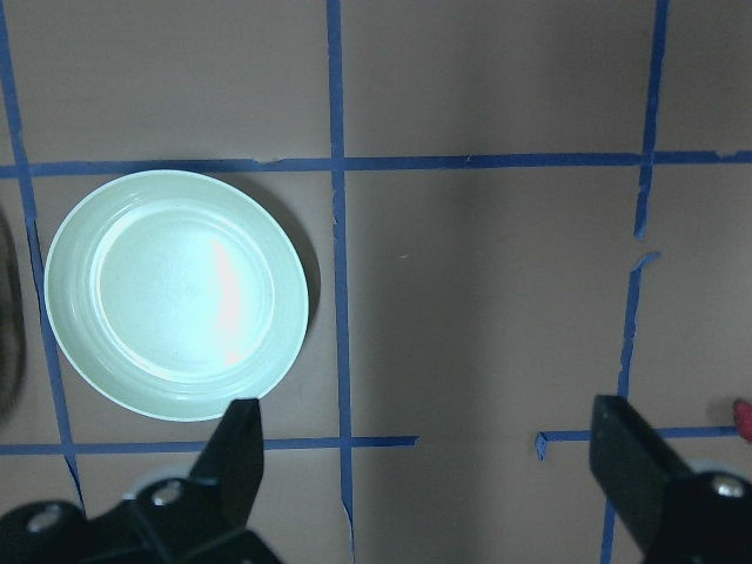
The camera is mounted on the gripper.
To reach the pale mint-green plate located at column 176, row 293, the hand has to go left.
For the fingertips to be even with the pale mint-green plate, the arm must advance 27.6 cm.
